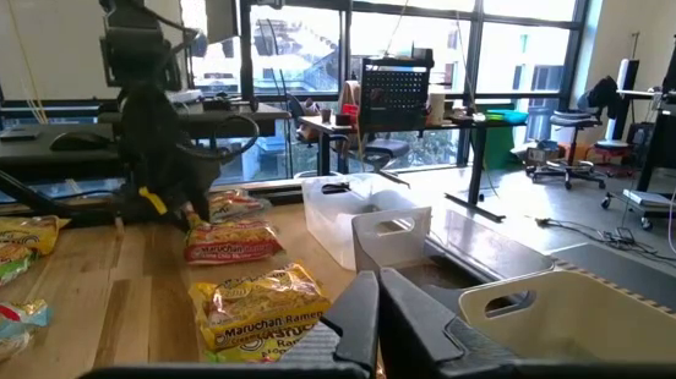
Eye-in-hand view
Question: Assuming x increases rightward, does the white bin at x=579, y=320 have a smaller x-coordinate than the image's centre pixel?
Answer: No.

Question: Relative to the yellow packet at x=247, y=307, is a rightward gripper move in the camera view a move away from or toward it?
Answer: Away from.

